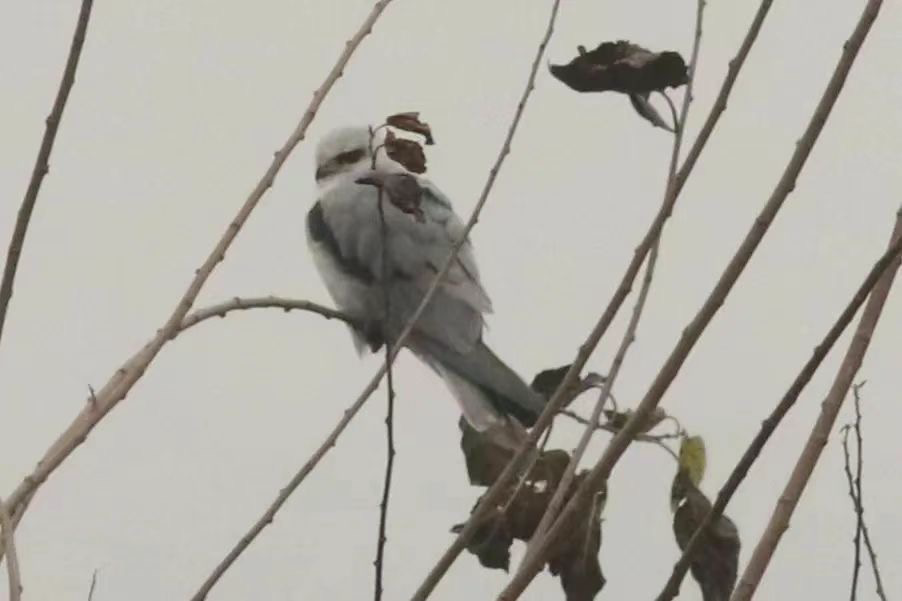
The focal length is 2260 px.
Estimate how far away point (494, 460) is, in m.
1.060
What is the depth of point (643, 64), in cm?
95.0
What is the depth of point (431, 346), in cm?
204.5
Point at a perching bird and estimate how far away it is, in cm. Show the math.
Location: (409, 274)
Opposite edges: (319, 145), (523, 424)
Span in pixels = √((523 - 319)² + (424 - 145)²) = 346 px
True span ≈ 33.0 cm
Depth = focal length × true span / span in pixels = 2260 × 33.0 / 346 = 215.5 cm
